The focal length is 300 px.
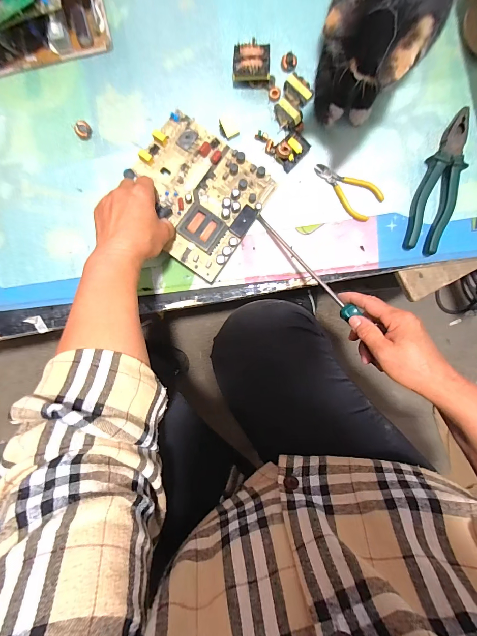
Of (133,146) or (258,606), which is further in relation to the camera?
(133,146)

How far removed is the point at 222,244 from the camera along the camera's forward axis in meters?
0.436

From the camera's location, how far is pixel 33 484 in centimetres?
20.1

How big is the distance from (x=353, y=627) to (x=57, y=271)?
20.10 inches

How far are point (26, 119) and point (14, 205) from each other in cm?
12.9

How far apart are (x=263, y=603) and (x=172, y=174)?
0.472 metres

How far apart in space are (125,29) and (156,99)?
0.107 meters

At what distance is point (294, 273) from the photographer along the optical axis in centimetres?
46.3

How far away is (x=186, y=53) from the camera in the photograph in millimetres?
434

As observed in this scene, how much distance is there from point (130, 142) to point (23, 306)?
0.304m

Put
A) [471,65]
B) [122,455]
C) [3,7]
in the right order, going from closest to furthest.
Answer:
[122,455] → [3,7] → [471,65]

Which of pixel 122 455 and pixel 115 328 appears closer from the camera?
pixel 122 455

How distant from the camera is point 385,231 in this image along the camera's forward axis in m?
0.447

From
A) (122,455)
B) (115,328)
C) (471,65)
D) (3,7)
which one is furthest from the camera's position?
(471,65)

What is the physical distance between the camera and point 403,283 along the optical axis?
1.556 ft

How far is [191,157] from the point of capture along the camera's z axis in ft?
1.429

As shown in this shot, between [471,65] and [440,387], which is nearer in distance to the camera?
[440,387]

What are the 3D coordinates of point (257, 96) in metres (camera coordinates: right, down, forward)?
(0.028, -0.323, 0.438)

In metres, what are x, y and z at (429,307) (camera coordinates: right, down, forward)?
(0.483, -0.026, 0.756)

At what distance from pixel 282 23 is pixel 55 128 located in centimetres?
36.7

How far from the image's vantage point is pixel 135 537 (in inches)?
7.93

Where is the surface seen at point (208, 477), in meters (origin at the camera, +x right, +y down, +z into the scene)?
(-0.039, 0.204, 0.384)

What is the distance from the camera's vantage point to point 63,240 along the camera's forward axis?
1.503ft
